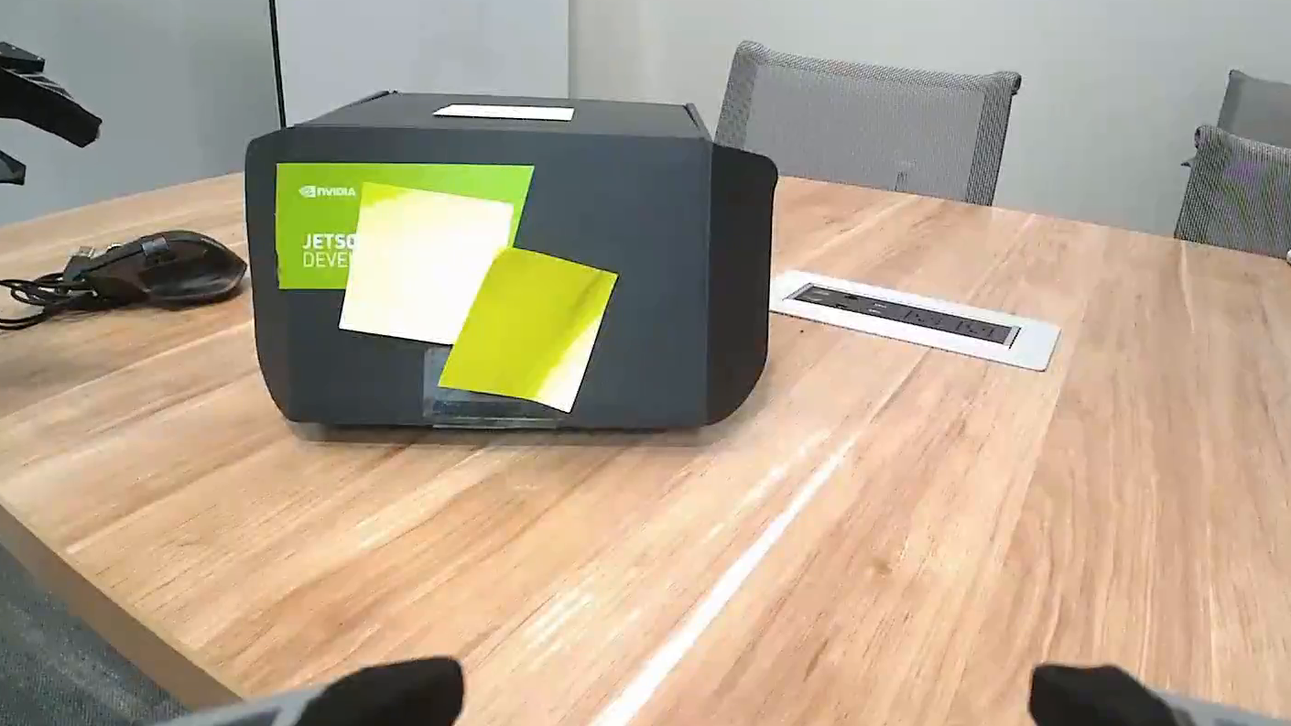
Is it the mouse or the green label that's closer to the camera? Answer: The green label.
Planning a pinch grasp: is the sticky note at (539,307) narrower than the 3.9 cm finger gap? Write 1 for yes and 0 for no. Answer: 0
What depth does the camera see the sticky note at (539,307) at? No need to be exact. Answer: Approx. 45 cm.
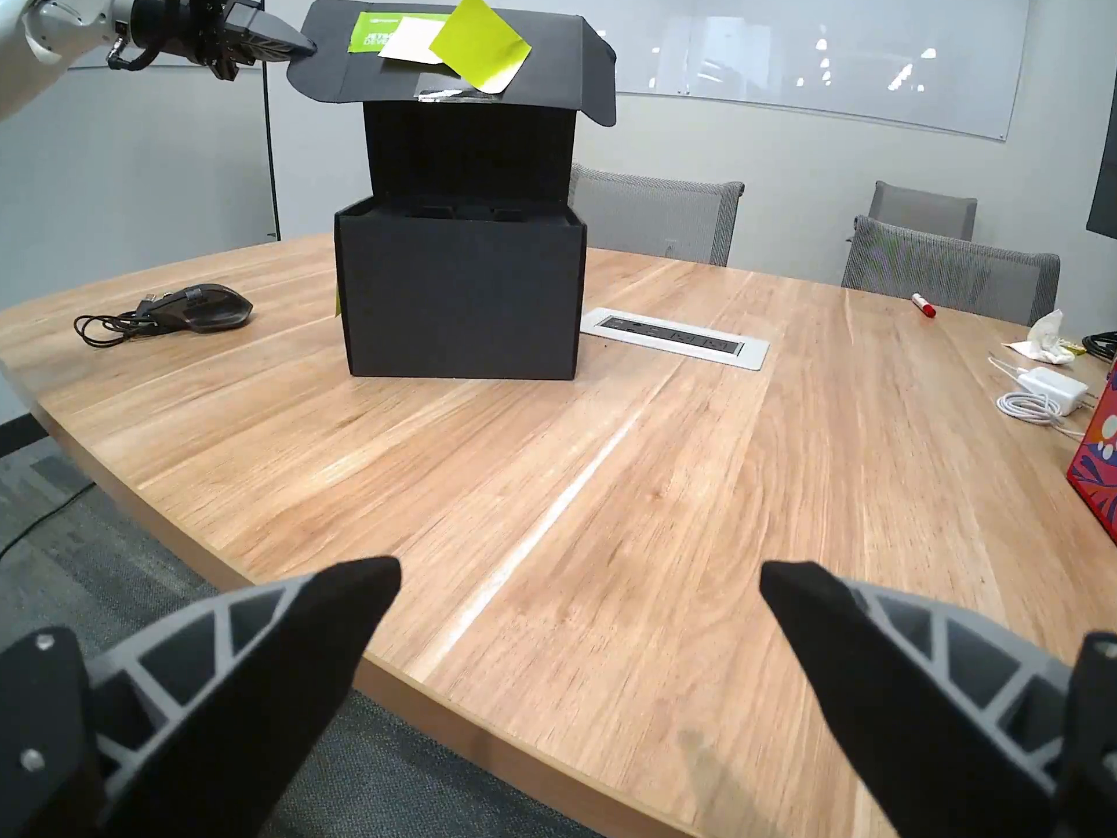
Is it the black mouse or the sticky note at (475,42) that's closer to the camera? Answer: The sticky note.
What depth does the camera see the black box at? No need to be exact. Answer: Approx. 51 cm.
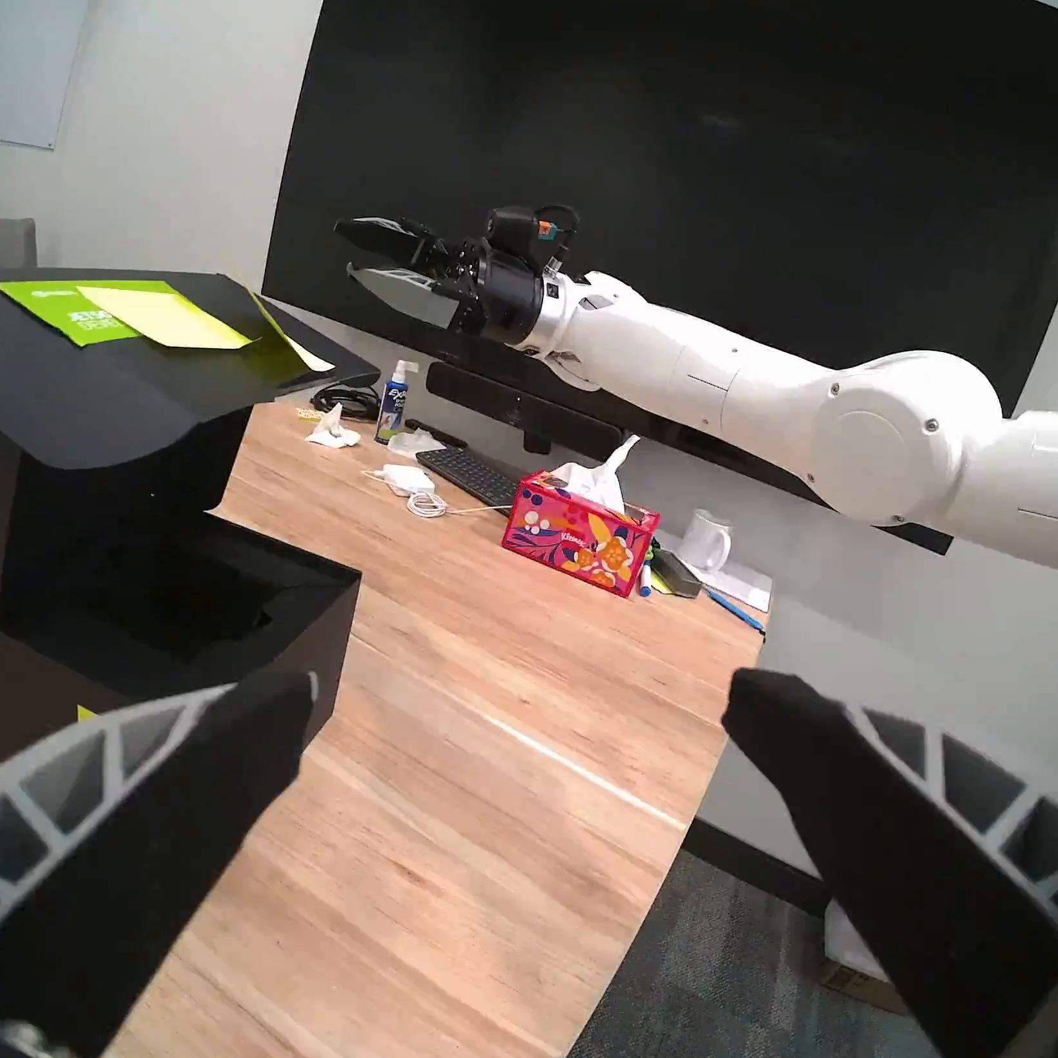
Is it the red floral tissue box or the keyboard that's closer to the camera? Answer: The red floral tissue box.
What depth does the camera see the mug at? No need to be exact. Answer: Approx. 120 cm.
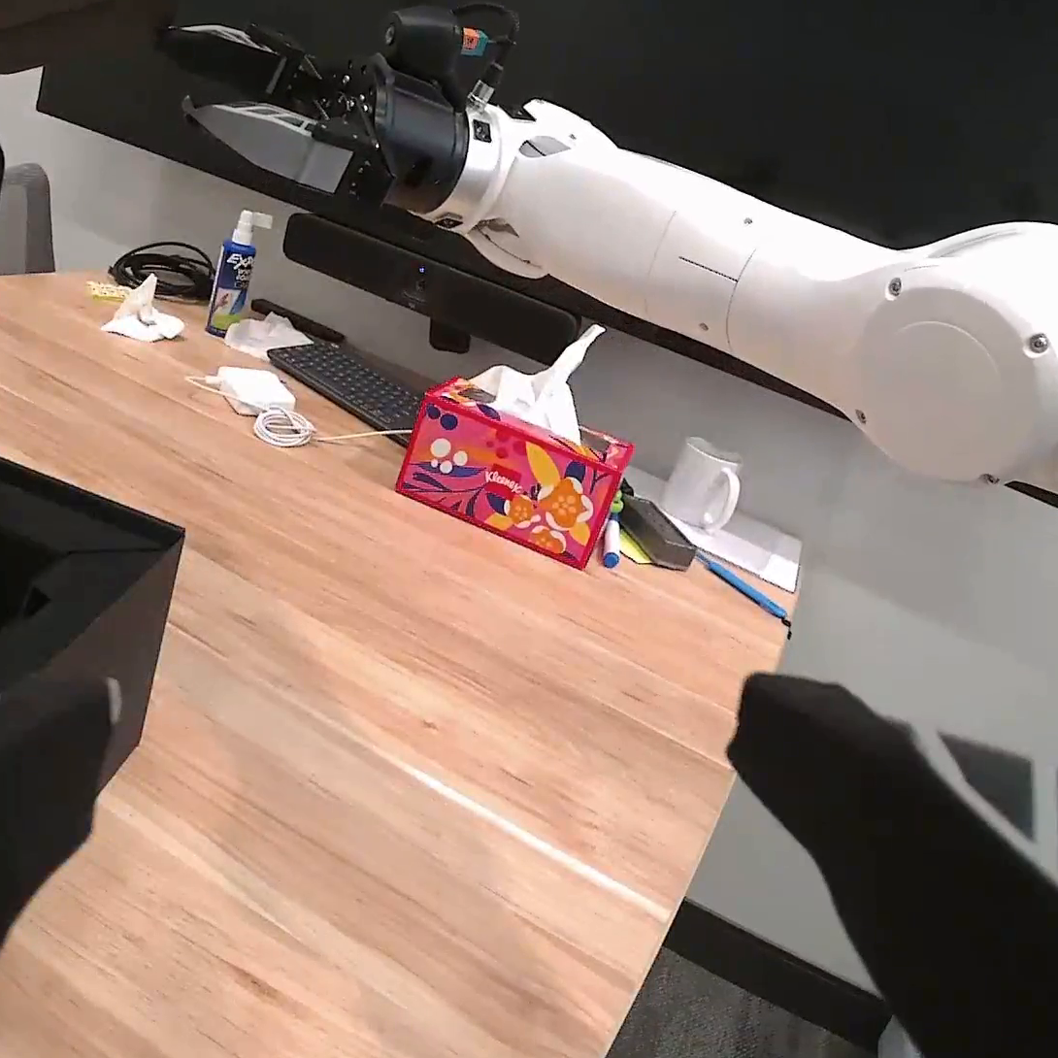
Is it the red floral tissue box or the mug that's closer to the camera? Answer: The red floral tissue box.
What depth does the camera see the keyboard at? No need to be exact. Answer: Approx. 135 cm.
